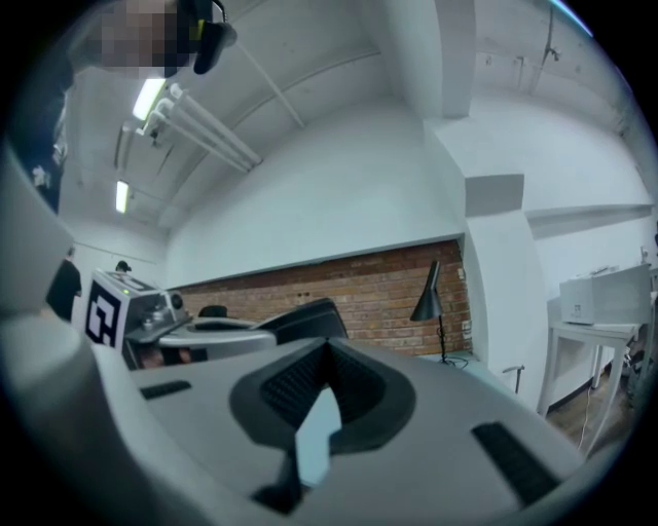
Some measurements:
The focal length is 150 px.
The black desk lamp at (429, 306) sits 55.4 cm from the camera.
